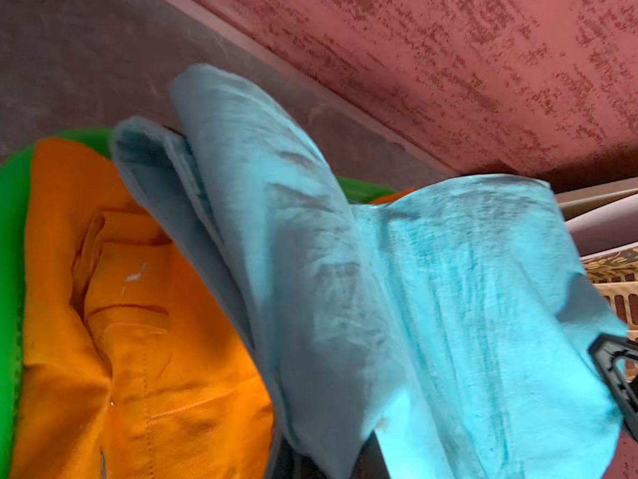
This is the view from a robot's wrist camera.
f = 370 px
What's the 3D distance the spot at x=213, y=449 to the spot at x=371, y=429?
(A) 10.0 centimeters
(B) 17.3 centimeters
(B) 17.3 centimeters

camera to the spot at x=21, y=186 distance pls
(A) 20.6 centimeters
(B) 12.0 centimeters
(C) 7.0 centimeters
(A) 20.6 centimeters

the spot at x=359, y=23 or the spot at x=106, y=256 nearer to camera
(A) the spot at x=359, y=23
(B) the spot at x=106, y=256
(B) the spot at x=106, y=256

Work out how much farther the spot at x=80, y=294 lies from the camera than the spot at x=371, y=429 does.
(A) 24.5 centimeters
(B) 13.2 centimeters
(B) 13.2 centimeters

